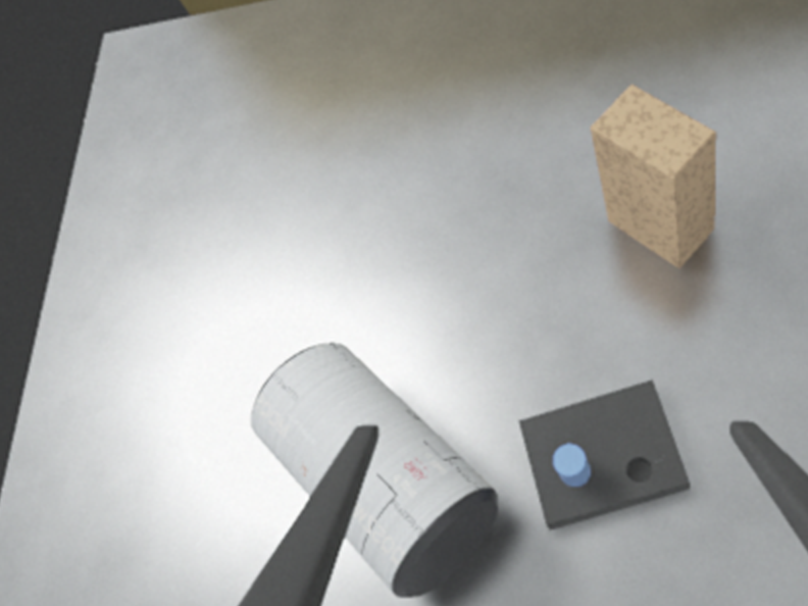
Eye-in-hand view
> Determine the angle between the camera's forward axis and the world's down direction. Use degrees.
31°.
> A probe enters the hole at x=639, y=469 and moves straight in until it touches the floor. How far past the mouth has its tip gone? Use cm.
0.6 cm.
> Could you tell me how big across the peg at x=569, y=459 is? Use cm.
1.5 cm.
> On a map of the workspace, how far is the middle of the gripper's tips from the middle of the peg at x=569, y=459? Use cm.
6.7 cm.
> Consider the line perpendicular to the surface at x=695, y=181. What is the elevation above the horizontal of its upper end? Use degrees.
0°.
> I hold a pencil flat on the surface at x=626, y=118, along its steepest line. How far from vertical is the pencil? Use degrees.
90°.
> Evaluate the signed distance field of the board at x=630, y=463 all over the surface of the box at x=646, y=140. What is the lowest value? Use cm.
7.0 cm.
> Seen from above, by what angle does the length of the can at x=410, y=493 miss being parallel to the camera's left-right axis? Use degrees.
48°.
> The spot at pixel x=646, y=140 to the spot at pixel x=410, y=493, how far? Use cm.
19.7 cm.
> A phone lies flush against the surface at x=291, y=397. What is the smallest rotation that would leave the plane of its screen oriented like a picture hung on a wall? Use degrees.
82°.
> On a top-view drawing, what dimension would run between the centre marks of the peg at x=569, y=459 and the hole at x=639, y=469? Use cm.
3.1 cm.
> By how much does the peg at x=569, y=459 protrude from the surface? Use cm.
2.1 cm.
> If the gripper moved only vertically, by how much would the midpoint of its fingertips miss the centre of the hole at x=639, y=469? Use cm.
6.0 cm.
